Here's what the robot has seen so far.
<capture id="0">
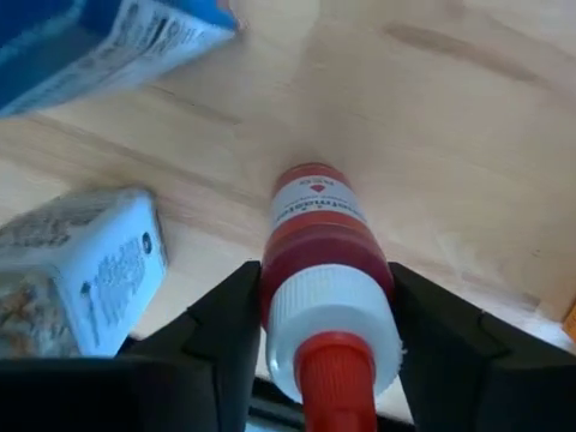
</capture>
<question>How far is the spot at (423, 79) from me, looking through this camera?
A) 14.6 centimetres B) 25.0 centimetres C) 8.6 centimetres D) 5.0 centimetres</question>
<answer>A) 14.6 centimetres</answer>
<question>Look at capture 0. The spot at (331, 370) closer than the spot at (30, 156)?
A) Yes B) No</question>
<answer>A) Yes</answer>
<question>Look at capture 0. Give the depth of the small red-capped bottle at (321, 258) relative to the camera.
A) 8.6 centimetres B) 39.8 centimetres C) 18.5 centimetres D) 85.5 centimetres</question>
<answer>A) 8.6 centimetres</answer>
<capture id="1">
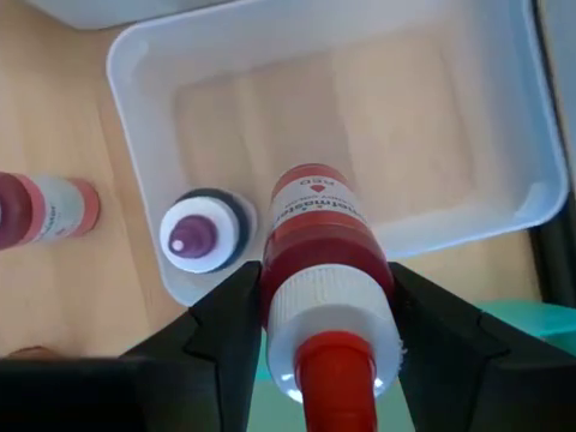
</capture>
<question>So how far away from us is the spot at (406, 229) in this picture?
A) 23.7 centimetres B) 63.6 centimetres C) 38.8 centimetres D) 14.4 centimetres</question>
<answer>A) 23.7 centimetres</answer>
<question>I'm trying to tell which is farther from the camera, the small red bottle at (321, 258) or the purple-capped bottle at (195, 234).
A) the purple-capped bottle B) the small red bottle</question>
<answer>A) the purple-capped bottle</answer>
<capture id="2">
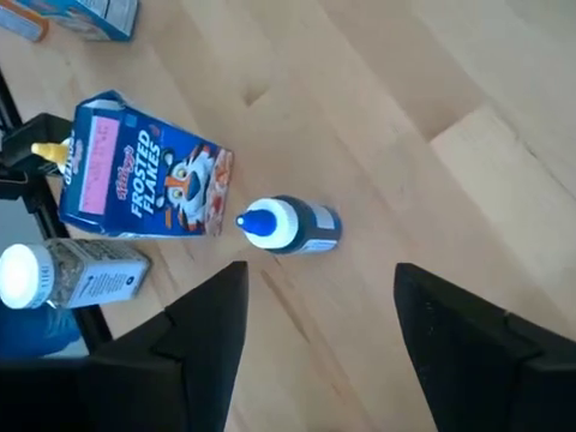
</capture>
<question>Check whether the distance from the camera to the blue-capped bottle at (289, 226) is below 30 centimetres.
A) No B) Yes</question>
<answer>B) Yes</answer>
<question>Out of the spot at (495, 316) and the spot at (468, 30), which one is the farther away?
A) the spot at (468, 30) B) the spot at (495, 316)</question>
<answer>A) the spot at (468, 30)</answer>
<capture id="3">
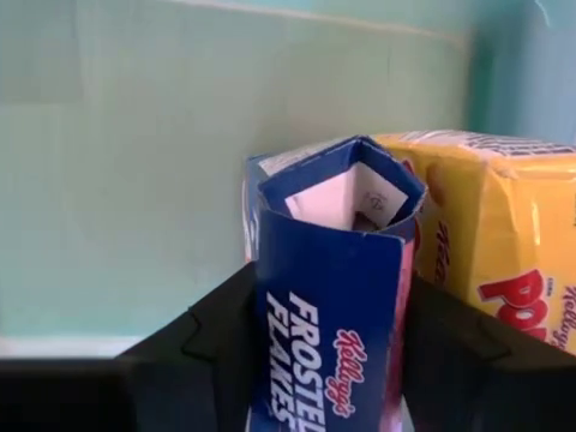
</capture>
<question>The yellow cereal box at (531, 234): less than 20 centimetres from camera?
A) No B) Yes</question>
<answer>B) Yes</answer>
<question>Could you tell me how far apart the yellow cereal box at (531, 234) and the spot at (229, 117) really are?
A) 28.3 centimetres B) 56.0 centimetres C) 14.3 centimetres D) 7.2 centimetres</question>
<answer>C) 14.3 centimetres</answer>
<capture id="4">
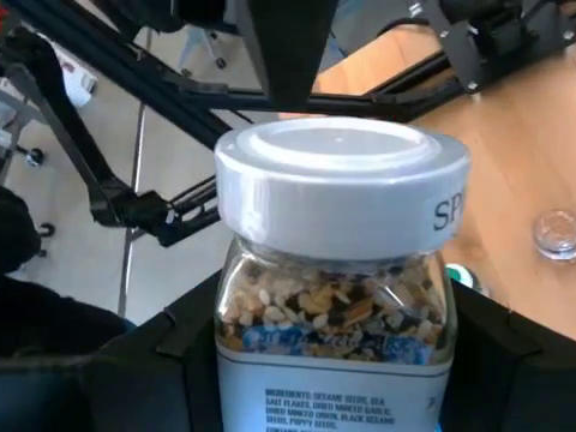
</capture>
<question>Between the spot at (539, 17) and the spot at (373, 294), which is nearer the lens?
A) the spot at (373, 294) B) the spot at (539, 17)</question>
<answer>A) the spot at (373, 294)</answer>
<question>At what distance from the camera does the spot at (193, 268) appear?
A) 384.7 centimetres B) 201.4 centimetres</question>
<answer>B) 201.4 centimetres</answer>
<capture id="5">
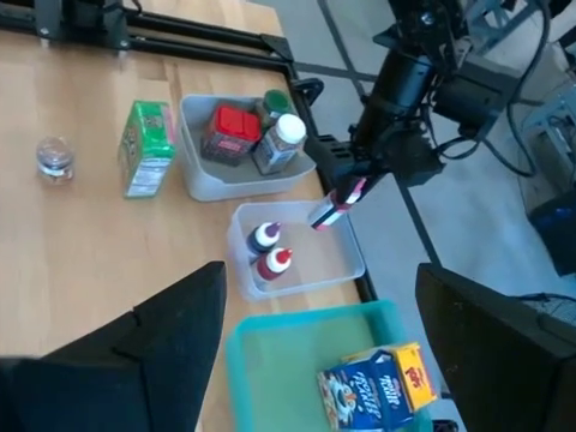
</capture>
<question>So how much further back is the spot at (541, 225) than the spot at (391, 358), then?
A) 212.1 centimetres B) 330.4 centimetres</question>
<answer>A) 212.1 centimetres</answer>
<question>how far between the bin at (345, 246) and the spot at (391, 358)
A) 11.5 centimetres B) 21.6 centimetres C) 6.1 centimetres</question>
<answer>B) 21.6 centimetres</answer>
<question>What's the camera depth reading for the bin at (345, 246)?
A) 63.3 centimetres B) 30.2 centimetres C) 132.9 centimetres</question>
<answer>A) 63.3 centimetres</answer>
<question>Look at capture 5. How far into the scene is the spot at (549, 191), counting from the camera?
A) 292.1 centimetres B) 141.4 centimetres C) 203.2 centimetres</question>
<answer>A) 292.1 centimetres</answer>
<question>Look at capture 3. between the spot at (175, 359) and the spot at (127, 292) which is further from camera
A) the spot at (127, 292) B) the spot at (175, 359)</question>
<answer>A) the spot at (127, 292)</answer>
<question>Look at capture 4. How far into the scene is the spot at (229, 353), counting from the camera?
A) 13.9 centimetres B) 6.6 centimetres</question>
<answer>B) 6.6 centimetres</answer>
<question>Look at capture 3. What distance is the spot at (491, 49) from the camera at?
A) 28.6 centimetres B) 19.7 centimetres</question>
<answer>B) 19.7 centimetres</answer>
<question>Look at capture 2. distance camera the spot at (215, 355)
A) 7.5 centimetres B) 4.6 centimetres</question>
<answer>A) 7.5 centimetres</answer>
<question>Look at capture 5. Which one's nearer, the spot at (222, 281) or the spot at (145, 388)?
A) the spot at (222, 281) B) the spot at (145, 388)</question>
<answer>B) the spot at (145, 388)</answer>
